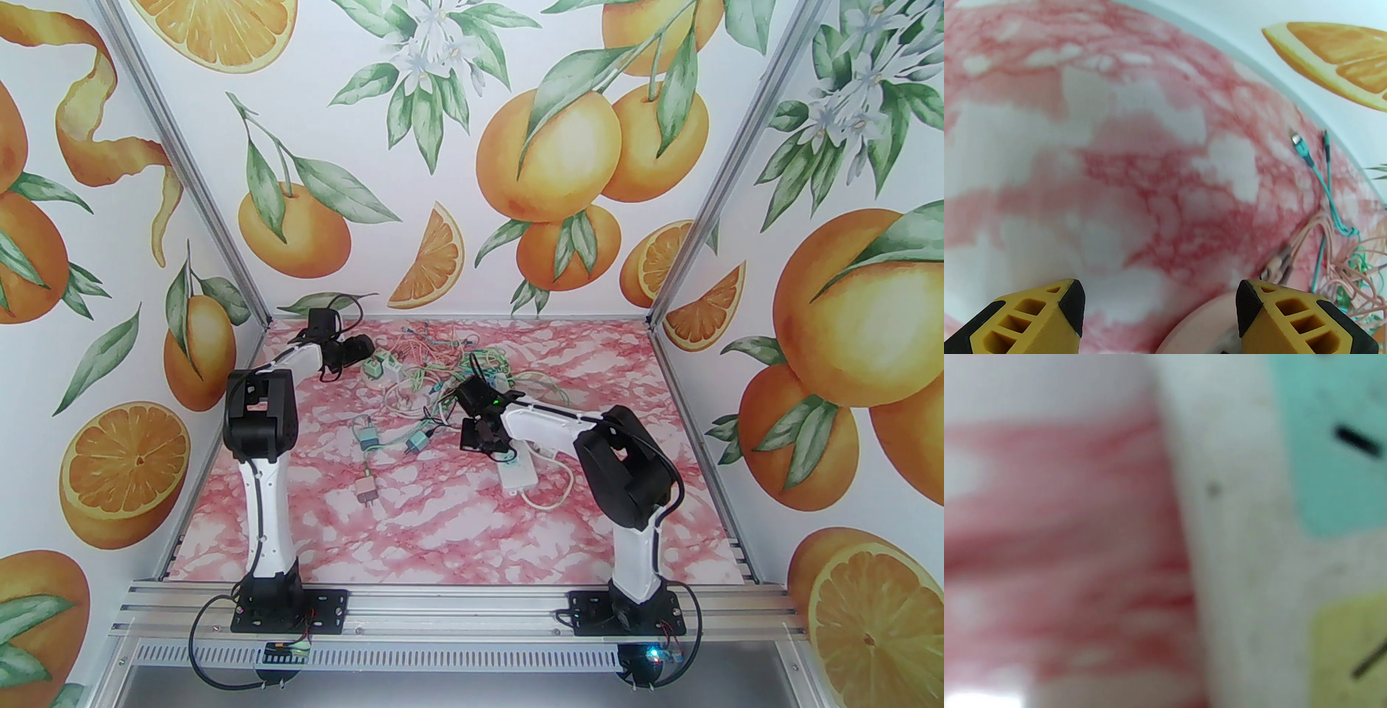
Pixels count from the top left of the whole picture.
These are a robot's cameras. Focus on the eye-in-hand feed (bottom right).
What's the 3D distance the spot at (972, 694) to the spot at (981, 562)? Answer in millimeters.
~31 millimeters

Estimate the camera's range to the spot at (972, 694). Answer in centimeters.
8.7 centimeters from the camera.

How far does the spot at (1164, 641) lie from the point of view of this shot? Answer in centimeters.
I'd estimate 8.6 centimeters.

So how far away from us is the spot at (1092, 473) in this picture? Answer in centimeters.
Roughly 8.0 centimeters from the viewpoint.

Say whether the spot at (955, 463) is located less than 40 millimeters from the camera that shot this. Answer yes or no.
No

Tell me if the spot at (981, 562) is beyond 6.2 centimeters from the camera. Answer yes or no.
Yes

